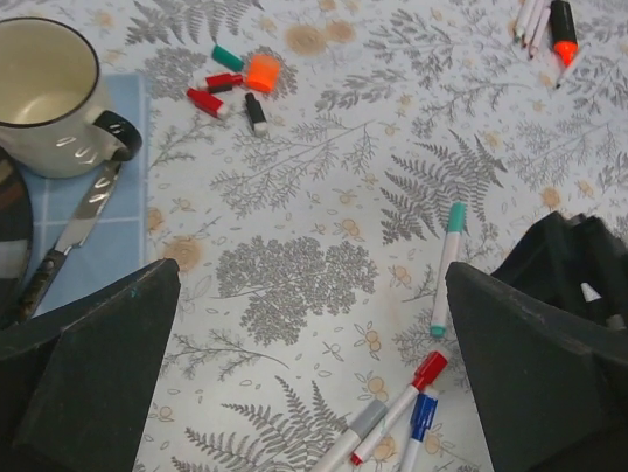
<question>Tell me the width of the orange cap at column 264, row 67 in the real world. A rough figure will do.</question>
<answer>about 3 cm</answer>
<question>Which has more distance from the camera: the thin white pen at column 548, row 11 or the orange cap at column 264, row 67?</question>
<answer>the thin white pen</answer>
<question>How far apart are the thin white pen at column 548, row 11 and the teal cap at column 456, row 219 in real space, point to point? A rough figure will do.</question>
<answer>about 31 cm</answer>
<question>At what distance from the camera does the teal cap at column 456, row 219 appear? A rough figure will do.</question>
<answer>about 41 cm</answer>
